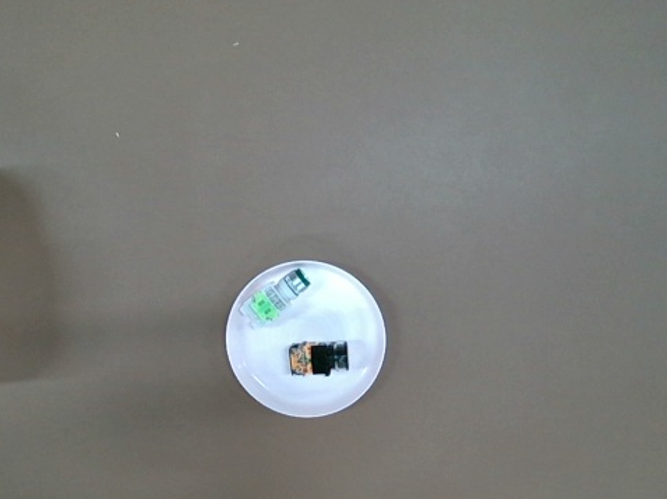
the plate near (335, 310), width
18.5 centimeters

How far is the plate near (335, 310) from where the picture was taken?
62.9 centimeters

